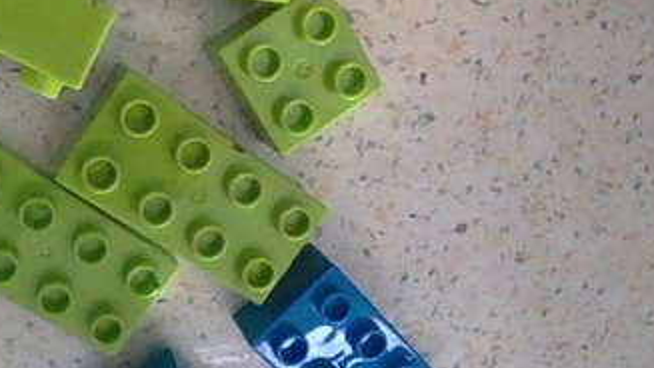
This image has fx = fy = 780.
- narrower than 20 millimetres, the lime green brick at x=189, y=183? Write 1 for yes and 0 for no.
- 0
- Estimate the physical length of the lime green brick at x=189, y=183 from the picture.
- 6.3 centimetres
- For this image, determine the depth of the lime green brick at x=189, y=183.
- 19.1 centimetres
